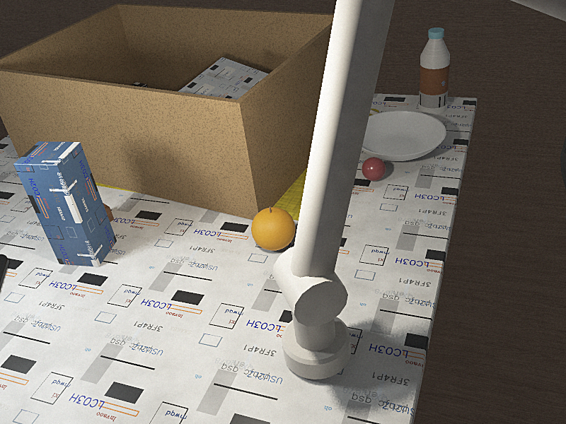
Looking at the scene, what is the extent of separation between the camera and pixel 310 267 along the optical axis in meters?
0.61

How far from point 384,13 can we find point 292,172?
566mm

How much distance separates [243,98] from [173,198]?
0.920ft

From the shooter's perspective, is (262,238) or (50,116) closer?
(262,238)

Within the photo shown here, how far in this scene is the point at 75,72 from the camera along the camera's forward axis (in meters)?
1.29

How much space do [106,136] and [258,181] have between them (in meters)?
0.31

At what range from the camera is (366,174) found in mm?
1004

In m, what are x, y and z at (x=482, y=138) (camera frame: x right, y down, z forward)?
(0.866, -0.319, 2.466)

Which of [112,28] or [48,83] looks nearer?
[48,83]

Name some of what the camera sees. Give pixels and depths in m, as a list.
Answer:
- bottle [434,74]: 1.145 m
- ball [373,169]: 0.995 m
- box [66,202]: 0.842 m
- bowl [402,135]: 1.136 m

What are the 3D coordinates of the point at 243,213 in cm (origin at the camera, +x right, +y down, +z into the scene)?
(-6.7, 0.2, 96.8)

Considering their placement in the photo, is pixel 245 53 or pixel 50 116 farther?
pixel 245 53

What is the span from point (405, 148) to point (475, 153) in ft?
4.63

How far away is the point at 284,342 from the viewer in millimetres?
699

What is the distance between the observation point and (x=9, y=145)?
1312 mm

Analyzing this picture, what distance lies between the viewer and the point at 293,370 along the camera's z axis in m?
0.70

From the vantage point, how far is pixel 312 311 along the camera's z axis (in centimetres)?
62.6

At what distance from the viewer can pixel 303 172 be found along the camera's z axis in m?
1.07
